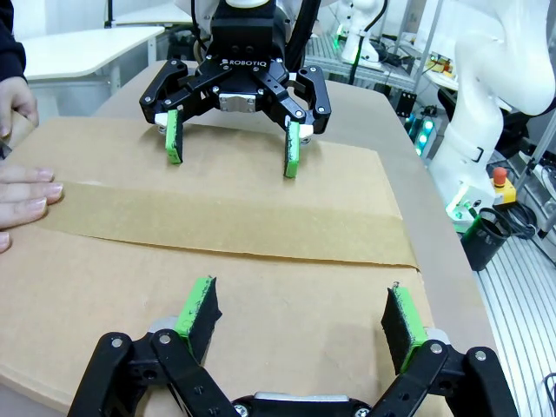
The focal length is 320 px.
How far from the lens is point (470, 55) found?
476 millimetres

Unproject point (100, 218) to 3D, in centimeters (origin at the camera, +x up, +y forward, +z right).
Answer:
(-0.3, 17.5, -11.1)

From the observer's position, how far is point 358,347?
0.136m

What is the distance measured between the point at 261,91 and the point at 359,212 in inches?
4.81

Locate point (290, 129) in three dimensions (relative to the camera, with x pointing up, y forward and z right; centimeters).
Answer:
(6.2, 22.8, 0.9)

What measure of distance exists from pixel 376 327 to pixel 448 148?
1.818 feet

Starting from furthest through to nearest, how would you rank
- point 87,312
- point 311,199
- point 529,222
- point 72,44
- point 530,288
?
point 72,44 > point 529,222 > point 530,288 > point 311,199 > point 87,312

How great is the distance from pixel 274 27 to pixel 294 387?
0.240 m

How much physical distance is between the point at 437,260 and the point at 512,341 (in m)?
0.284

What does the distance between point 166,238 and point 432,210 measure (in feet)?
1.214

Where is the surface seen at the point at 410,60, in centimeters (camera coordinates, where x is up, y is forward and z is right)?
(91.1, 161.7, 78.7)

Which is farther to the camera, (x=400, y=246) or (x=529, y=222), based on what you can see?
(x=529, y=222)

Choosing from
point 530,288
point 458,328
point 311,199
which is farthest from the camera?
point 530,288

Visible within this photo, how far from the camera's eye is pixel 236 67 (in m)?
0.247

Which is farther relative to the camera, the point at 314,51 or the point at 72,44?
the point at 314,51

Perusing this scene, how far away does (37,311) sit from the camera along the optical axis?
0.121 m

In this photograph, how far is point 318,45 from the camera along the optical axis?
1.654 m

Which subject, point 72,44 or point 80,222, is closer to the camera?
point 80,222

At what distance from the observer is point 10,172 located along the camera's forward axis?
176 mm

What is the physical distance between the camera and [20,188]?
6.72 inches

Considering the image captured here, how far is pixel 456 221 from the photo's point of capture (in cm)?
60.7

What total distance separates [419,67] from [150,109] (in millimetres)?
1638

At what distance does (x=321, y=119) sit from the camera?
0.768 ft
